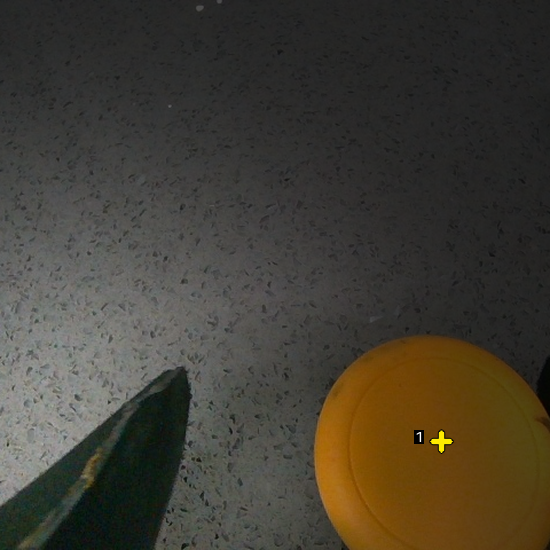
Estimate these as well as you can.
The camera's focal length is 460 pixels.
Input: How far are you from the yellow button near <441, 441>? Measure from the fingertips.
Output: ~3.2 centimetres.
